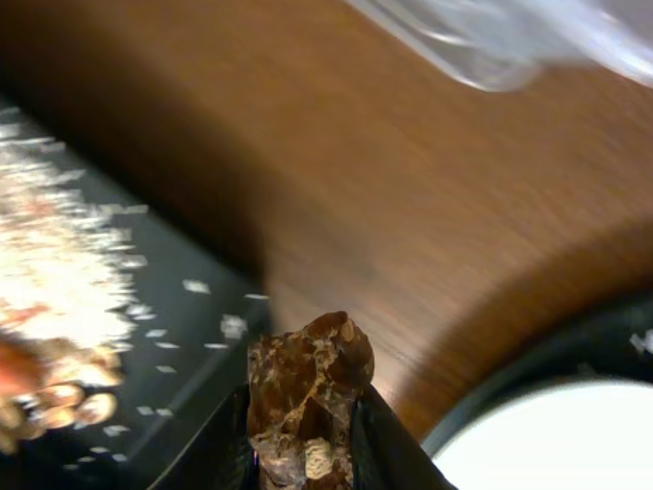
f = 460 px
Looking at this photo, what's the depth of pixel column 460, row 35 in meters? 0.191 metres
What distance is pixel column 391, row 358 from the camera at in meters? 0.245 metres
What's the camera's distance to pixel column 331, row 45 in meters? 0.196 metres
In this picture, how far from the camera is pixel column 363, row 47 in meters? 0.197 metres
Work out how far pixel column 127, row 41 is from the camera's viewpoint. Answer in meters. 0.192 metres
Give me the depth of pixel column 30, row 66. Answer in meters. 0.193 metres
